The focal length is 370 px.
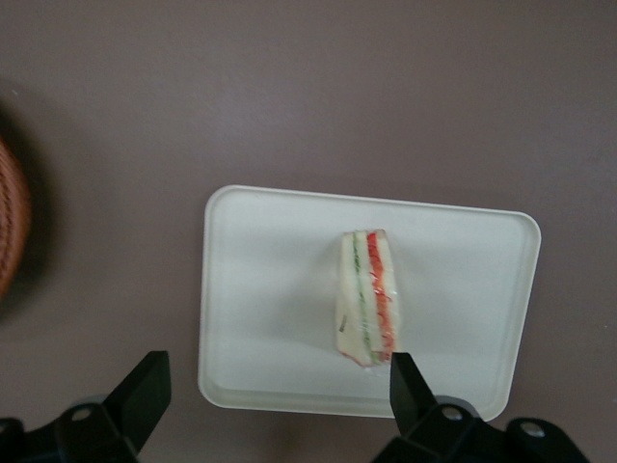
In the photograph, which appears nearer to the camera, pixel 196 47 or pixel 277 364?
pixel 196 47

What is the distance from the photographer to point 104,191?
0.41 metres

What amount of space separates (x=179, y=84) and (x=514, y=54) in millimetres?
357

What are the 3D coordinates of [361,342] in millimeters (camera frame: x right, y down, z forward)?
(46, 99, 347)

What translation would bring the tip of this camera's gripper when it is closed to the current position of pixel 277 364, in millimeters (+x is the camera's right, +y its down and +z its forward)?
(-29, 101, 287)

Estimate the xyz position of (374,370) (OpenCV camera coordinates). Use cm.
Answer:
(7.7, 16.4, 45.6)

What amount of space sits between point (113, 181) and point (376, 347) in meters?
0.33

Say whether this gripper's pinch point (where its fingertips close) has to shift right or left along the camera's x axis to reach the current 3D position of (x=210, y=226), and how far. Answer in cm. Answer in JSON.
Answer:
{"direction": "left", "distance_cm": 9.9}

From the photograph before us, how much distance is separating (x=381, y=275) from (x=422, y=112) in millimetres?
182

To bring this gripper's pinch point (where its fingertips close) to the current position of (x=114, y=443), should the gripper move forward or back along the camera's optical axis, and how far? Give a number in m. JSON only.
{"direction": "back", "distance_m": 0.077}

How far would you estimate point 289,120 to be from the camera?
402 mm

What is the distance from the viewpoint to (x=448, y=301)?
0.44 m

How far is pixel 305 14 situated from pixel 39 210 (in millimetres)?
356

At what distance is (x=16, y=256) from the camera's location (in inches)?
14.18

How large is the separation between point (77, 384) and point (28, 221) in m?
0.21

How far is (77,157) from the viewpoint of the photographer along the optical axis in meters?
0.40

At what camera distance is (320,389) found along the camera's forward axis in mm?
458

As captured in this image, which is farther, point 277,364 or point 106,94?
point 277,364

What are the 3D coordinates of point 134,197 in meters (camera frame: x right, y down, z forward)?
(-0.195, -0.043, 0.411)

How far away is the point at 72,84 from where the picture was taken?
388 millimetres

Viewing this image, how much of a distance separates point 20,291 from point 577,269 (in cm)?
64.9

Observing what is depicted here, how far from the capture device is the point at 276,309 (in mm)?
438

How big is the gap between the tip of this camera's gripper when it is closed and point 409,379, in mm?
61

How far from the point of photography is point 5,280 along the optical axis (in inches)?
14.33

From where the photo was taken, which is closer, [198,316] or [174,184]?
[174,184]
